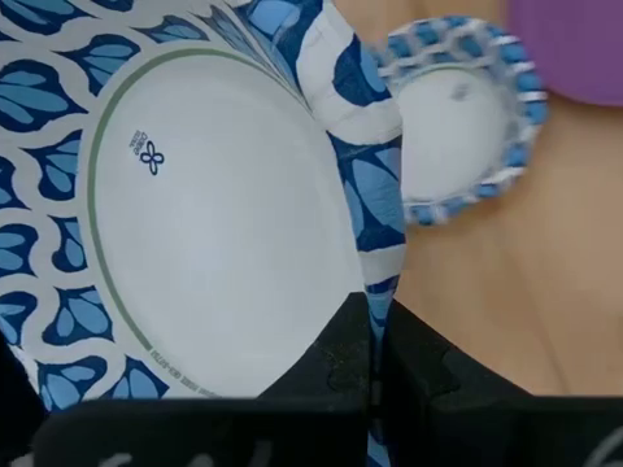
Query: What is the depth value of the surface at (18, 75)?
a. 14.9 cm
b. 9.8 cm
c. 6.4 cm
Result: a
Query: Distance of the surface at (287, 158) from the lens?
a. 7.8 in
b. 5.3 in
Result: b
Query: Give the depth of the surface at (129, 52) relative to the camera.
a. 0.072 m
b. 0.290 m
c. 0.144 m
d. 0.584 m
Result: c
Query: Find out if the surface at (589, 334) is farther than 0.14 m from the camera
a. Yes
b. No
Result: a
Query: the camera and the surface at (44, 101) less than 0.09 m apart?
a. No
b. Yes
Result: a
